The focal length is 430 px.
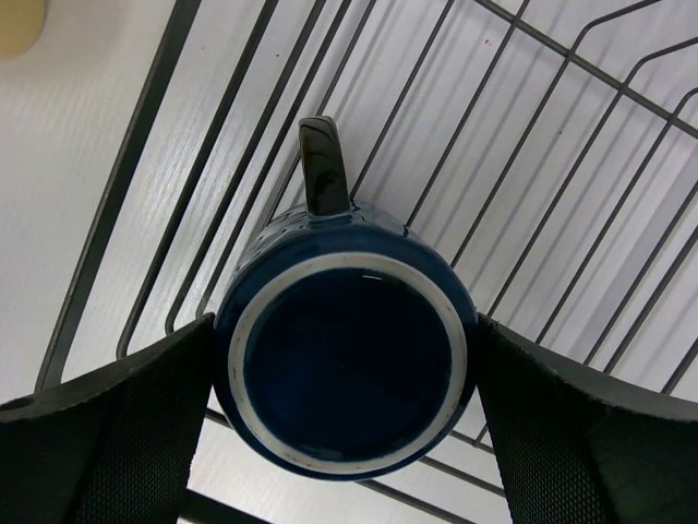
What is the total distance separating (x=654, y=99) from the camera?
0.218 meters

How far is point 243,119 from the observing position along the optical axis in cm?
21.1

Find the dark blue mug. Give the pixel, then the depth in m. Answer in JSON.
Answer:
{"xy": [344, 360], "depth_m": 0.122}

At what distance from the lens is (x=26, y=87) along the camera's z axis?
0.202 metres

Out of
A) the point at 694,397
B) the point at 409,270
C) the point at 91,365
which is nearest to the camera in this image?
the point at 409,270

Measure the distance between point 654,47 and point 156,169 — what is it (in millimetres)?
259

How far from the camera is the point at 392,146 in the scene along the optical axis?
0.708ft

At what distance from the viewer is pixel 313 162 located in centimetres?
13.4

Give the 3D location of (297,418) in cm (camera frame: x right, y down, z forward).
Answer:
(-1.5, 4.6, 12.5)

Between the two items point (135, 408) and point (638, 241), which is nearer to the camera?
point (135, 408)

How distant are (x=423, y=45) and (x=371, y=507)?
0.861 ft

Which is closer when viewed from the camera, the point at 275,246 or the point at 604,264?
the point at 275,246

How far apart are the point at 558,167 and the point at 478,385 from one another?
0.144m

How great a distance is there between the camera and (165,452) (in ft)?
0.339

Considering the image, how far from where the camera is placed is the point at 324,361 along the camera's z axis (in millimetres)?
122

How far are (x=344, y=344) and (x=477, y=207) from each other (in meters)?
0.135

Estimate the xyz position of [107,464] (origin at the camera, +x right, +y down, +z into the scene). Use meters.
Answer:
(-0.045, 0.038, 0.079)

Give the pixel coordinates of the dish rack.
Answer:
(122, 188)

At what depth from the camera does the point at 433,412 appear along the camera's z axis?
127 mm
